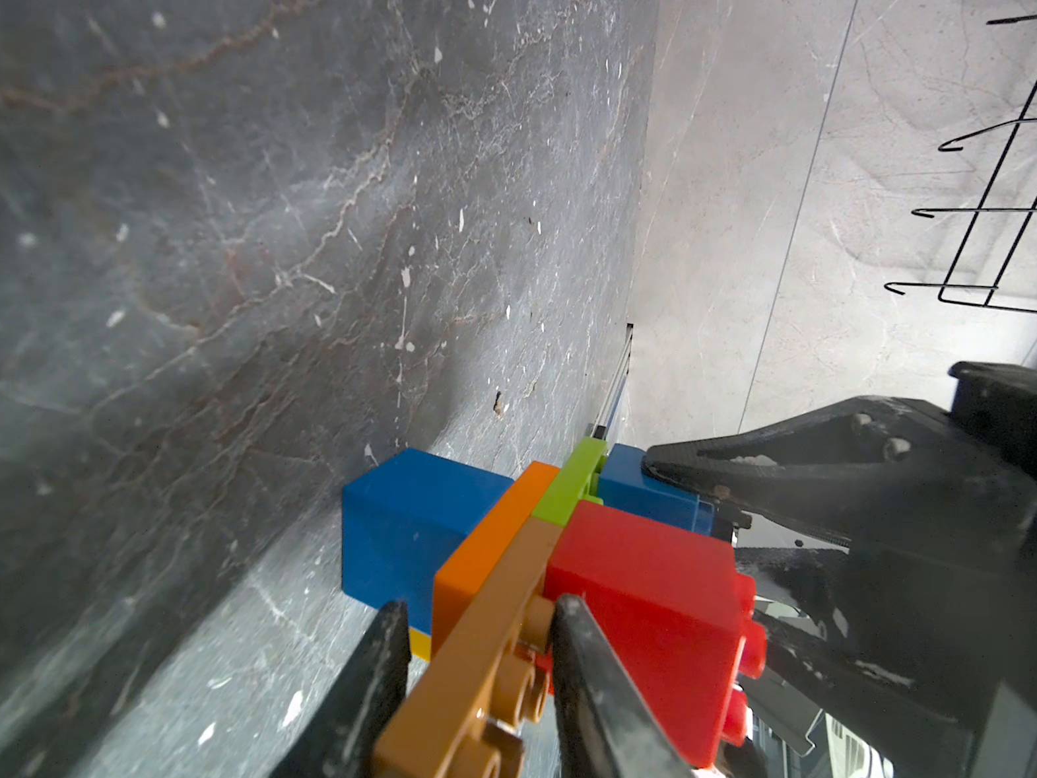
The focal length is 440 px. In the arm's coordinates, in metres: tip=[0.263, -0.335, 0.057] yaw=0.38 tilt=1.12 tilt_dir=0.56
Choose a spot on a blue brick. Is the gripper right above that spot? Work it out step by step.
Blue brick: at (420, 502)
Spot straight below the gripper: (319, 563)
Gap right in the picture ≈ 0.016 m
Gap up in the picture ≈ 0.014 m
Picture right, in the arm's axes = (cos(yaw), sin(yaw)) = (cos(0.38), sin(0.38)) = (0.929, 0.371)
Picture up, in the arm's axes = (-sin(yaw), cos(yaw)) = (-0.371, 0.929)
Move = gap right × picture right + gap up × picture up = 0.016 × (0.929, 0.371) + 0.014 × (-0.371, 0.929) = (0.010, 0.019) m
New position = tip + move = (0.263, -0.335) + (0.010, 0.019) = (0.273, -0.316) m
Length of the move = √(0.010² + 0.019²) = 0.021 m
Lined up (within 0.02 m)? 0.021 ≥ 0.02, so no
